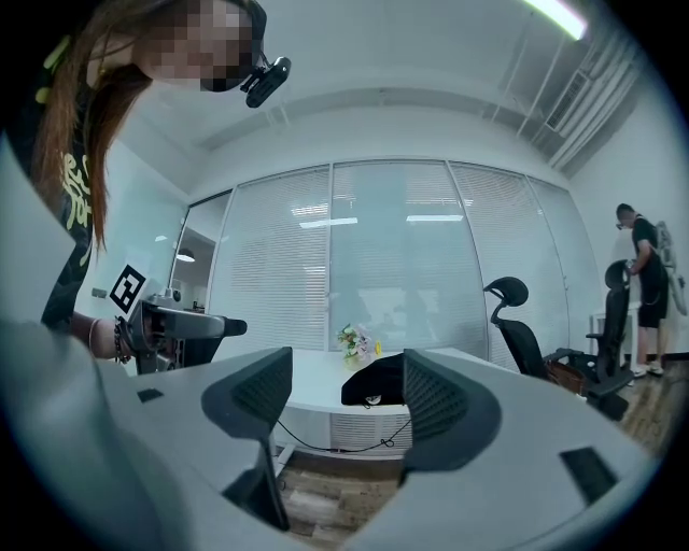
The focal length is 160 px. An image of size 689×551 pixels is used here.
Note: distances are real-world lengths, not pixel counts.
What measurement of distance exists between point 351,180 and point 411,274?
3.115 ft

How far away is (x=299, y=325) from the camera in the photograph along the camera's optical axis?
40.74 inches

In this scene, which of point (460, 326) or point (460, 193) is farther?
point (460, 193)

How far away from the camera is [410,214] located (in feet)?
3.779

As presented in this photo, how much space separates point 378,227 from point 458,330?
906 millimetres

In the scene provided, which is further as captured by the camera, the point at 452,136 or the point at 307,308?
the point at 452,136

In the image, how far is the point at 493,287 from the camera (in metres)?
0.643

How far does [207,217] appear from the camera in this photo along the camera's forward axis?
1.595 metres

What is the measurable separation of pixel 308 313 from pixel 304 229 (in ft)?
2.117

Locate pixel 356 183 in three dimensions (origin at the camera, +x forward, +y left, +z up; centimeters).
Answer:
(129.0, -8.9, 74.6)

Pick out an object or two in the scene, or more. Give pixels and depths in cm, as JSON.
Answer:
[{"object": "glazed wall", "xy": [398, 258], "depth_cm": 107.8}]

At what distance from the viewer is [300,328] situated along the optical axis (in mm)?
1028

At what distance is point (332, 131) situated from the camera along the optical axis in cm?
151.6

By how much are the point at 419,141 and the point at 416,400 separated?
2.031 meters

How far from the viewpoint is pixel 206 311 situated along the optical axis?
1.149 m

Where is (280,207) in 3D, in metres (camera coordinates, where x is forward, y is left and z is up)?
(1.339, 0.593, 0.567)

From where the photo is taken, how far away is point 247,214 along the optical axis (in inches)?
54.15

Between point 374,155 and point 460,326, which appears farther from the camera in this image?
point 374,155
